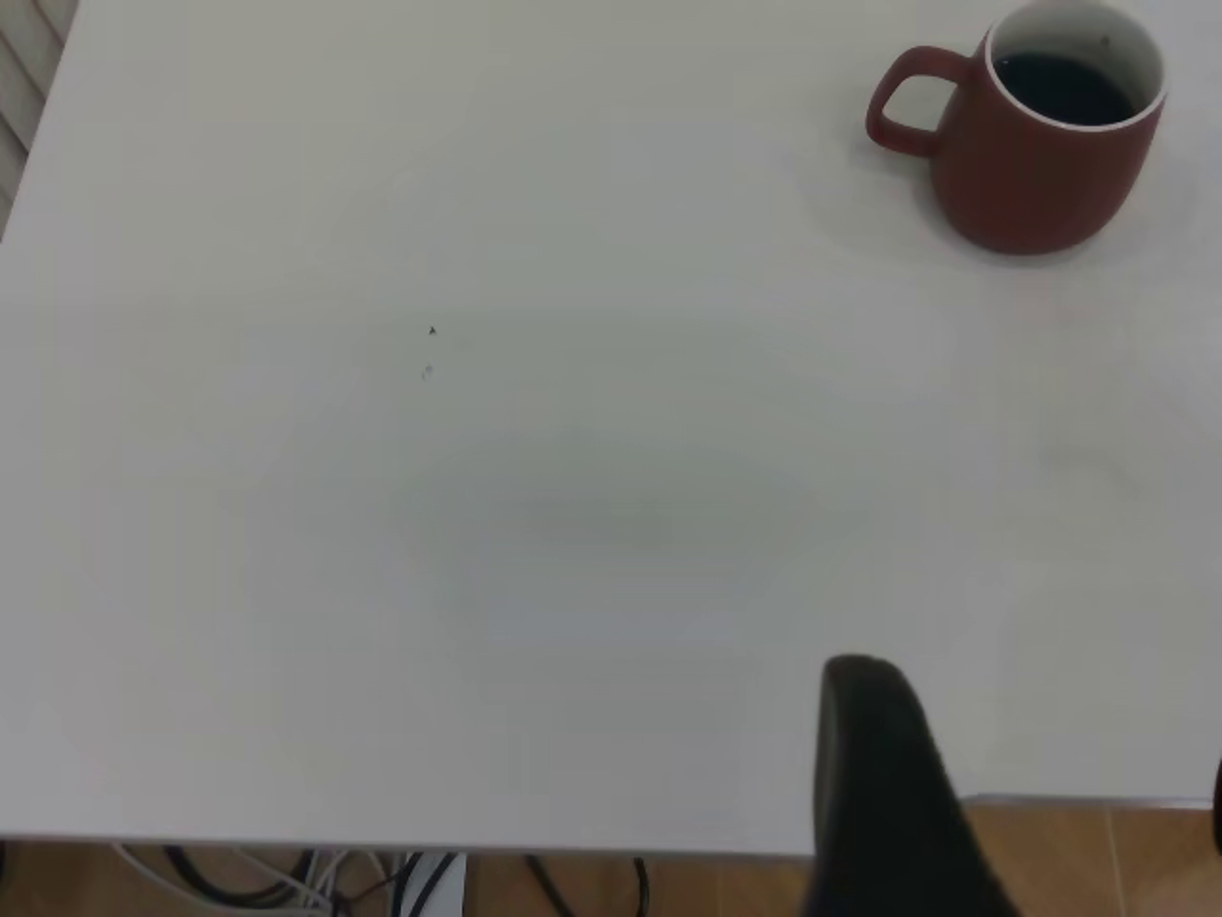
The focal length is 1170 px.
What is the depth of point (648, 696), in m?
0.464
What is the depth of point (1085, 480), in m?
0.502
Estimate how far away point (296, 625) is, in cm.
47.7
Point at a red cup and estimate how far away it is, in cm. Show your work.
Position in the image: (1028, 182)
Edge pixels: (977, 49), (1119, 204)
Apparent size = √((1119 − 977)² + (204 − 49)²) = 210 px
Physical size ≈ 9.6 cm
Distance from the camera = focal length × physical size / apparent size = 1170 × 9.6 / 210 = 53.5 cm
